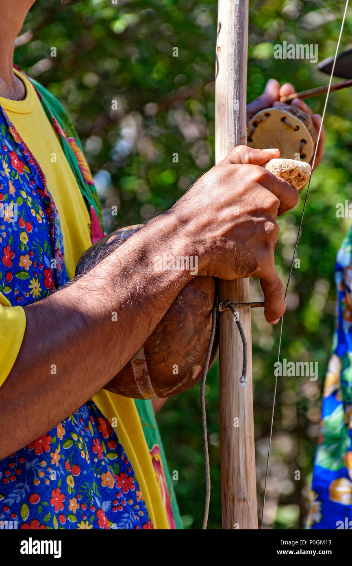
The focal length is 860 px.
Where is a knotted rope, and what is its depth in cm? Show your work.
Location: (204, 377)
Endpoints: (202, 528), (233, 303)
Apparent size = sqrt((233 - 202)**2 + (528 - 303)**2) = 227 px
Actual size ~ 20.0 cm
Depth = focal length * actual size / apparent size = 860 * 20.0 / 227 = 75.8 cm
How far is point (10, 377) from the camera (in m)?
0.617
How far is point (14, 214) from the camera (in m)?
0.711
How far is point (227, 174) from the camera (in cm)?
72.2
